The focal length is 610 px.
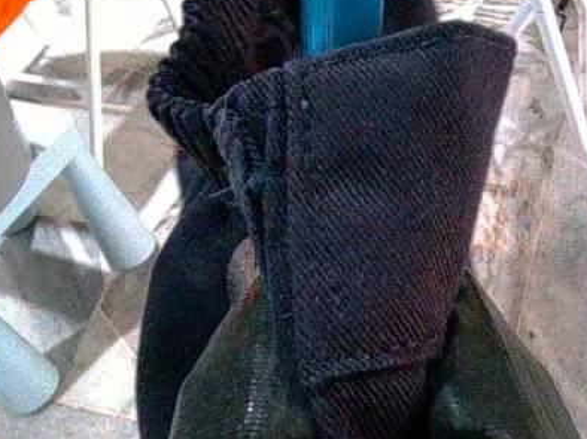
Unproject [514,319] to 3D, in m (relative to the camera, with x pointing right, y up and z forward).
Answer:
(0.332, -0.150, 0.885)

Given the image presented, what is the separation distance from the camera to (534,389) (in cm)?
5.8

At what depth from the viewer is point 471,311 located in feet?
0.215

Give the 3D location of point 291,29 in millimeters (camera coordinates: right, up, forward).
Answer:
(0, 29, 93)

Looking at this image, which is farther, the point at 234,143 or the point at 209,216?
the point at 209,216

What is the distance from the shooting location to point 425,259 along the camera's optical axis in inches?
2.40

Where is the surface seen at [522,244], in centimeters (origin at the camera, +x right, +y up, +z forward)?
(37.6, -4.2, 97.0)

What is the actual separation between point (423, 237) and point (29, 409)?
93.3 centimetres

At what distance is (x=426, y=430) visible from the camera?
0.059 m

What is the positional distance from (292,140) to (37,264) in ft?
3.563

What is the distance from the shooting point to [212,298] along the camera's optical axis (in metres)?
0.113

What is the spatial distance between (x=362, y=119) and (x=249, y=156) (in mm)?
13

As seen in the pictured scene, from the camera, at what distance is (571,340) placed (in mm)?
849

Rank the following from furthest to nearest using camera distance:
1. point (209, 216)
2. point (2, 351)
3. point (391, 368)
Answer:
point (2, 351)
point (209, 216)
point (391, 368)

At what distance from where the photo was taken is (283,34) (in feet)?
0.311

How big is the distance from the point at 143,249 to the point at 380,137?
979 mm

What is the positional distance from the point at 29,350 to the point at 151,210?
1.077 ft

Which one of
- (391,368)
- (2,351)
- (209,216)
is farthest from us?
(2,351)

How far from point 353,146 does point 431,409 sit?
0.027m

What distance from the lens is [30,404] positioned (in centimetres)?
86.6

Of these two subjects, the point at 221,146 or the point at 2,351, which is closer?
the point at 221,146

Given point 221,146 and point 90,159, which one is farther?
point 90,159

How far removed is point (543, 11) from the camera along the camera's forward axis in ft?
2.527
